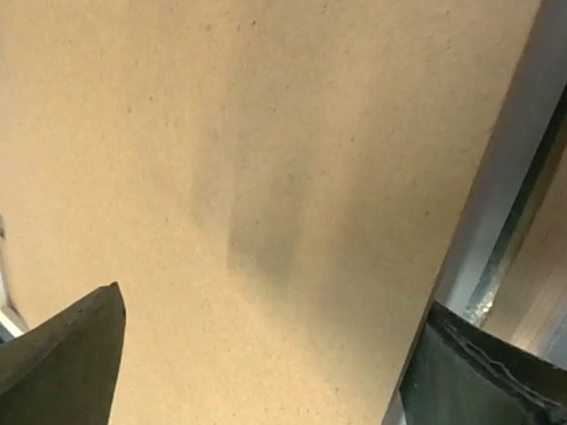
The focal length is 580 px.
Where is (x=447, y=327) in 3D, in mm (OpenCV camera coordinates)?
(31, 22, 110)

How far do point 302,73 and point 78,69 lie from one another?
0.400ft

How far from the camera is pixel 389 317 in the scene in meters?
0.151

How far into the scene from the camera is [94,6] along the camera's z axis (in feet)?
0.683

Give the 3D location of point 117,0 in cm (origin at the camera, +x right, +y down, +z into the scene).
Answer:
(-5.7, -7.2, 19.7)

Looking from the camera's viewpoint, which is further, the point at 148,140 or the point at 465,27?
the point at 148,140

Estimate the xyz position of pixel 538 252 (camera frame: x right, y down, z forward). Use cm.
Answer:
(6.4, 1.0, 14.7)

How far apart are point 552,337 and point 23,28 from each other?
0.794ft

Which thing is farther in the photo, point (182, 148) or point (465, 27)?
point (182, 148)

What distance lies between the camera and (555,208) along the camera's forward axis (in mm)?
141

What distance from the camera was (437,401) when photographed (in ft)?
0.359

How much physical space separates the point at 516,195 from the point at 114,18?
0.473ft

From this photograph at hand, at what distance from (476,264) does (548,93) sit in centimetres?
4.6

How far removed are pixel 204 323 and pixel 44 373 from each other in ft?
0.422

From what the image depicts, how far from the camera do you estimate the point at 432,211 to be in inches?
5.27

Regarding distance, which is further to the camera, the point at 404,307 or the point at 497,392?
the point at 404,307

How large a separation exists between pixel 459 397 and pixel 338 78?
0.079 meters

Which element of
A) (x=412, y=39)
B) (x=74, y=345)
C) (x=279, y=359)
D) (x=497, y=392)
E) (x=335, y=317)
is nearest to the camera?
(x=497, y=392)

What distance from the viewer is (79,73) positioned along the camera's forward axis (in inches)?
9.10

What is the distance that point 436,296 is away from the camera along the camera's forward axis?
0.143 metres

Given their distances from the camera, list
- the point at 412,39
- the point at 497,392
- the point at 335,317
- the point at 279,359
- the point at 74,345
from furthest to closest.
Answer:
the point at 279,359 → the point at 335,317 → the point at 412,39 → the point at 74,345 → the point at 497,392

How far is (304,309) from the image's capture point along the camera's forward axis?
17.5cm

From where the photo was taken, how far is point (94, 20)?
211mm
